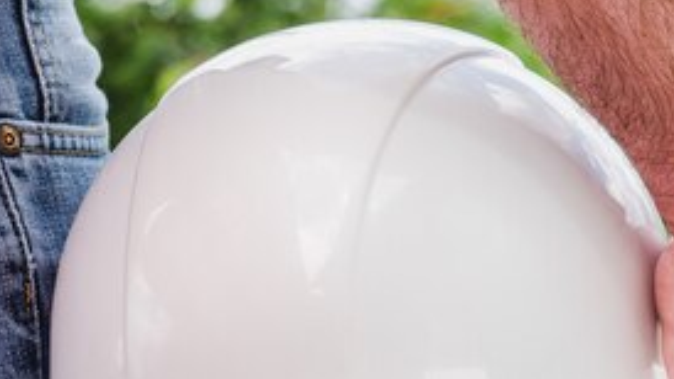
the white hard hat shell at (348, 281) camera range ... 37.5 in.
